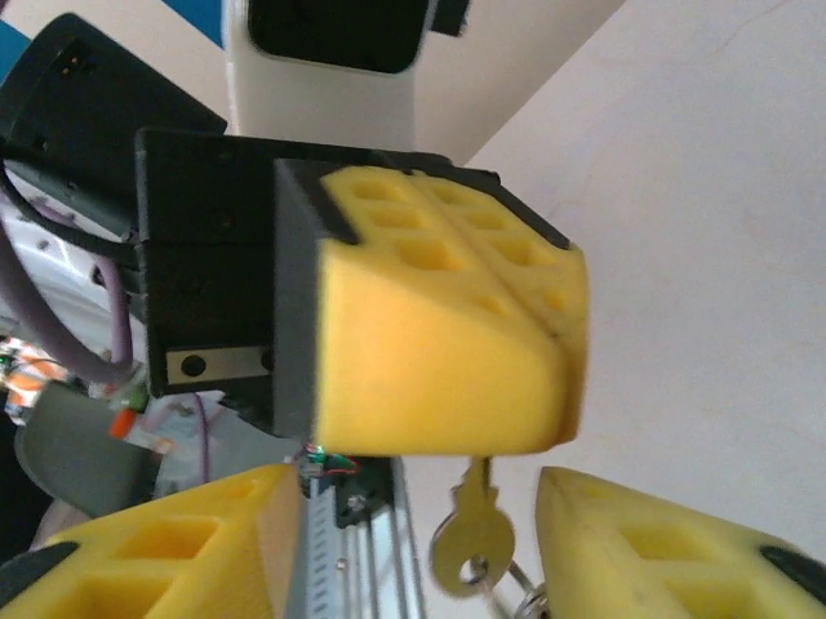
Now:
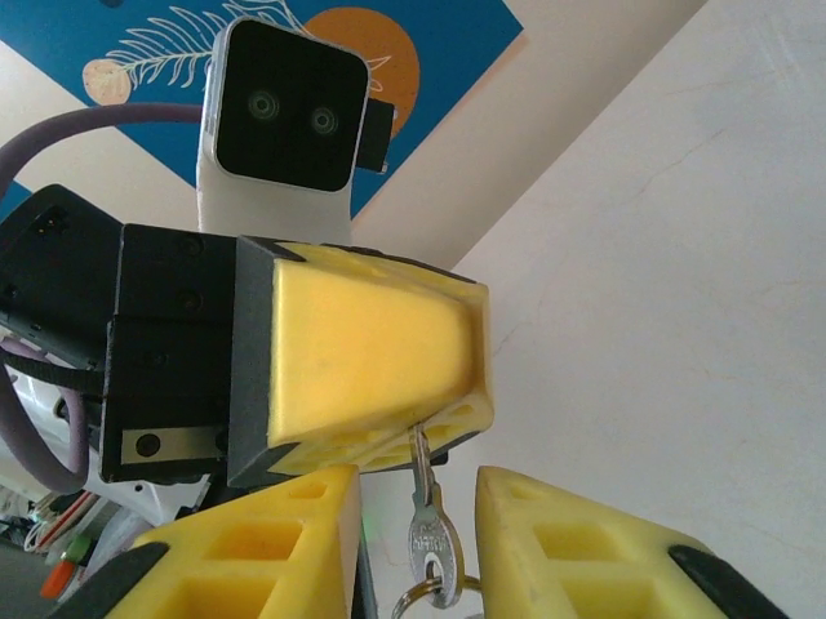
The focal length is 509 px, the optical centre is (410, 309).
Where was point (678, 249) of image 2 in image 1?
[759, 119]
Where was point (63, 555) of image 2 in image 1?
[125, 403]
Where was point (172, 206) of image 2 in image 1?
[188, 61]
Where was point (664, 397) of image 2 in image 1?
[716, 290]
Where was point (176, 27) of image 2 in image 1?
out of view
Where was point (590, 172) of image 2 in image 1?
[664, 19]
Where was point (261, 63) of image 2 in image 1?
moved
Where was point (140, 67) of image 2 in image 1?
out of view
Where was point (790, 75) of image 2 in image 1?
out of view
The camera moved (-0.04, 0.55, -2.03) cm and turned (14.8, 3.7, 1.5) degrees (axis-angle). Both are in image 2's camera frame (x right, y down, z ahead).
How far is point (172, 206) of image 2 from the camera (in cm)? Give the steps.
Same point in image 1: (188, 61)
Lens distortion: small
With the camera's turn undone = (188, 61) rotated by (-14.8, -3.7, -1.5) degrees = (164, 209)
Parallax in x = 164 − 172 = -8 px, too small to triangulate
Depth ≈ 62.0 cm
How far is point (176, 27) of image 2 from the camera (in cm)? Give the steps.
Same point in image 1: out of view, so can't triangulate
Depth ≈ 54.2 cm
